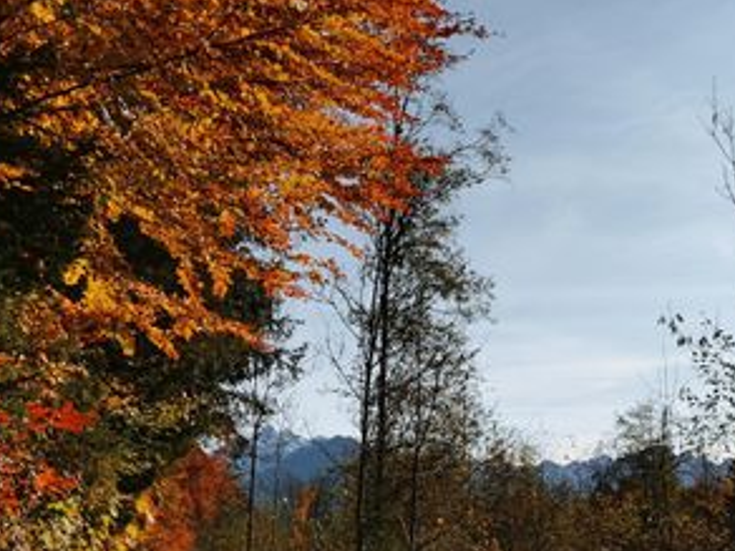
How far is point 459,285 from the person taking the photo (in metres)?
21.1

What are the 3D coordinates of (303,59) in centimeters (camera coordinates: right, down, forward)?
(-45, -147, 714)

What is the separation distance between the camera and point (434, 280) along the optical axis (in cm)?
2099

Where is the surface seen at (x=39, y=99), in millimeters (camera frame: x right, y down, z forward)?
(-2136, -1129, 6625)

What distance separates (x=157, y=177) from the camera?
731 cm

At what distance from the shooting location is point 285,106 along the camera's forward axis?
8265 mm

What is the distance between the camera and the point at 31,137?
7.14 meters

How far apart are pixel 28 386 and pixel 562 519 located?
25516mm

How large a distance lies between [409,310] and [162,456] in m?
6.35

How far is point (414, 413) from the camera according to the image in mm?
22082

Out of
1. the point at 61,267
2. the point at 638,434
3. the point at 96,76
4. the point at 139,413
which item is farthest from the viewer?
the point at 638,434

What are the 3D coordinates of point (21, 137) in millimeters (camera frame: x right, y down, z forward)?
(-2397, -944, 7028)

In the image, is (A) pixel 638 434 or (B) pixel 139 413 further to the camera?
(A) pixel 638 434

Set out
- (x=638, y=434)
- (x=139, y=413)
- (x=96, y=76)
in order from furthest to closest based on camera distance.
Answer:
1. (x=638, y=434)
2. (x=139, y=413)
3. (x=96, y=76)

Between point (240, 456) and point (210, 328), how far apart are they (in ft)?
88.5

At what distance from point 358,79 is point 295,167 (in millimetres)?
1084

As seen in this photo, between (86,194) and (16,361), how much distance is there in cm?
139

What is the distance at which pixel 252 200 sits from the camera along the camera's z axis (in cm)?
846

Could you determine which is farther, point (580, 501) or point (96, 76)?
point (580, 501)

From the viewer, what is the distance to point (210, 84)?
6592 millimetres

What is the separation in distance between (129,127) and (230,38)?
1054 millimetres

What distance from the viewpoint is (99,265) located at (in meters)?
8.74

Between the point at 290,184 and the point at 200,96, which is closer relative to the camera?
the point at 200,96
